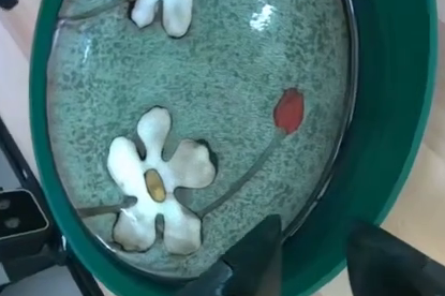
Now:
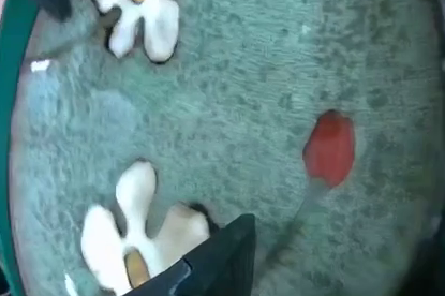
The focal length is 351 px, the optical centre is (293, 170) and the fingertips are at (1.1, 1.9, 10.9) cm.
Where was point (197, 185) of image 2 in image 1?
[202, 126]
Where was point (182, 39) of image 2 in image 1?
[194, 23]
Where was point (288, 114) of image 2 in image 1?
[266, 87]
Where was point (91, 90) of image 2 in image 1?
[115, 49]
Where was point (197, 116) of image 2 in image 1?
[204, 80]
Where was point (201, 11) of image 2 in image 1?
[209, 5]
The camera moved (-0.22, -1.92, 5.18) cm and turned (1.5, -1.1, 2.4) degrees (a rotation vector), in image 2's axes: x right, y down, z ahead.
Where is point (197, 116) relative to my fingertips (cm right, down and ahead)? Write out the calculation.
In image 1: (204, 80)
Lens distortion: small
Corrected for the turn = (204, 80) rotated by (-1.5, 1.1, -2.4) degrees = (208, 94)
Disparity in y = 94 - 116 = -22 px
Pixels from centre = 94 - 170 = -76 px
Depth = (focal length × move down - pixels from centre × move ahead) / disparity = (351 × (-1.92) - (-76) × 5.18) / (-22) = (-673.92 - (-393.68)) / (-22) = -280.24 / (-22) = 12.7 cm
Right of the camera = (x - centre x) × depth / focal length = (197 - 293) × 12.7 / 351 = -3.5 cm
Down from the camera = (y - centre y) × depth / focal length = (116 - 170) × 12.7 / 351 = -2.0 cm
Offset = (right, down, depth) - fingertips = (-3.5, -2.0, 12.7) - (1.1, 1.9, 10.9) = (-4.6, -3.9, 1.8) cm
Between the fingers? no
